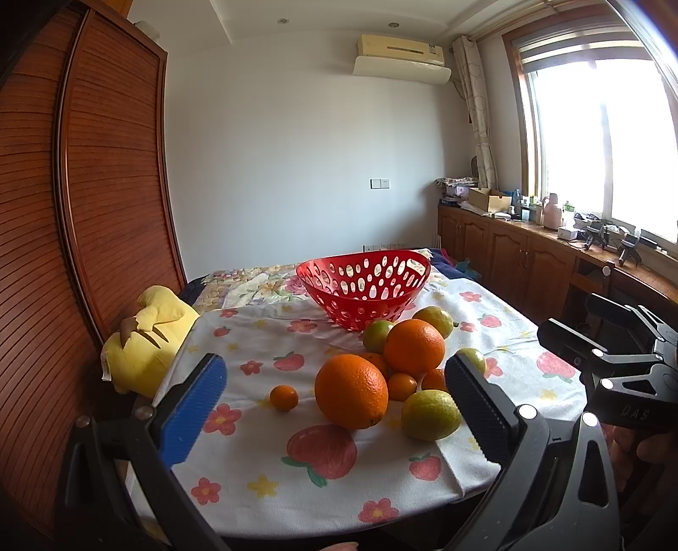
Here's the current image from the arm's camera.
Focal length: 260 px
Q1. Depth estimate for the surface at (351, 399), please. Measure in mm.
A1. Around 236mm.

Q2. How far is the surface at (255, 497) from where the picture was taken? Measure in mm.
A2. Around 180mm.

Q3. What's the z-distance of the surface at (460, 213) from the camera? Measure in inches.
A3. Around 76.4in.

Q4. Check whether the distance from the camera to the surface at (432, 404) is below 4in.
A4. No.

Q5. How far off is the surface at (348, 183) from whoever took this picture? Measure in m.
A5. Around 2.109m.

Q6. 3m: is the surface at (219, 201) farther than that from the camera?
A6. No.

